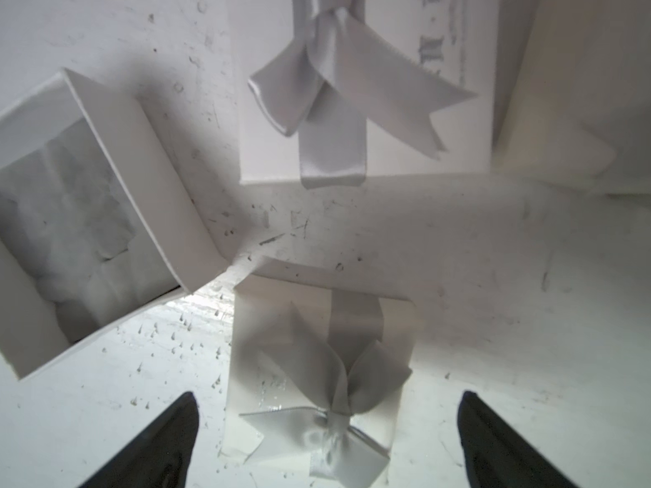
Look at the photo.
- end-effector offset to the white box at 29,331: left by 11.2 centimetres, up by 1.5 centimetres, forward by 1.6 centimetres
